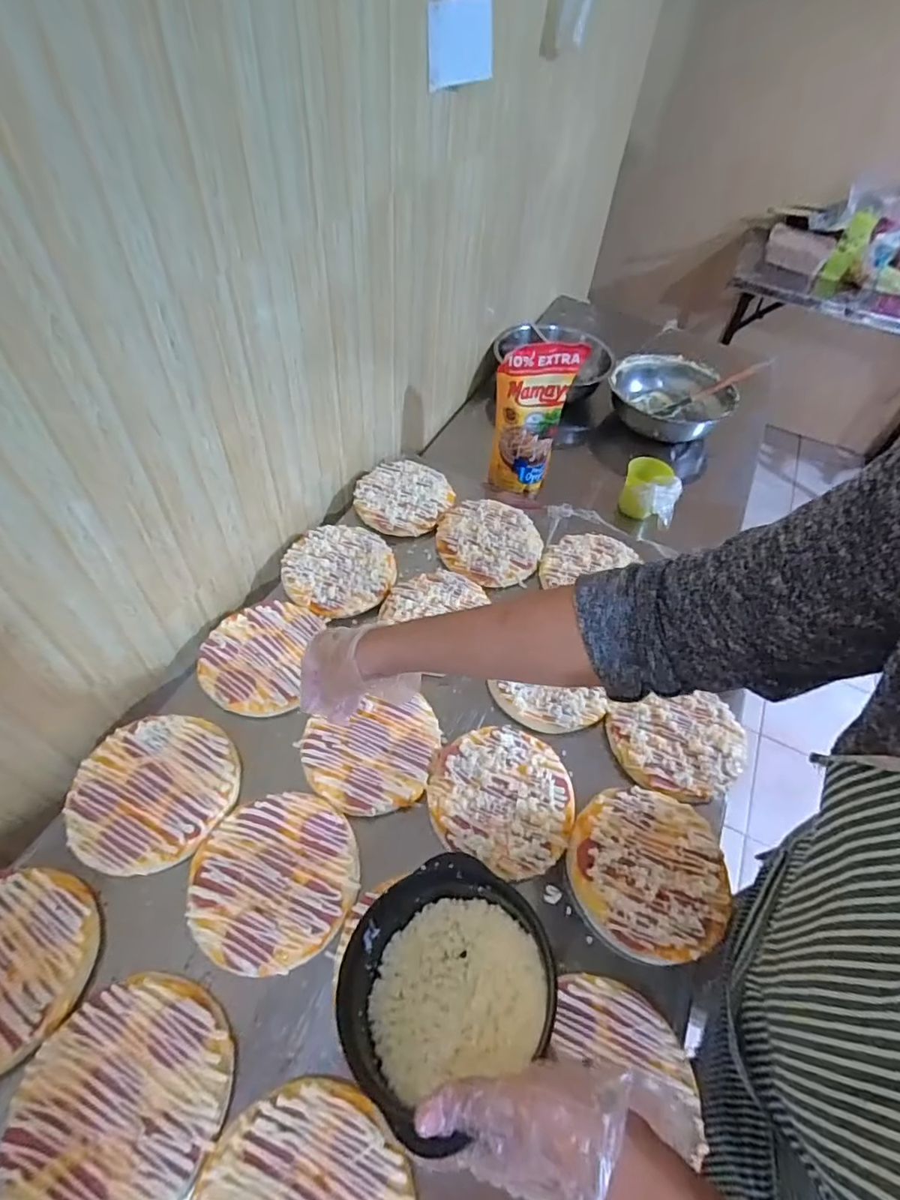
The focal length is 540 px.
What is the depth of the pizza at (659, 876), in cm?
51.6
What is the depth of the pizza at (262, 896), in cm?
49.8
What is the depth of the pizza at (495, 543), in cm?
77.5
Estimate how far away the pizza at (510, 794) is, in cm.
55.6
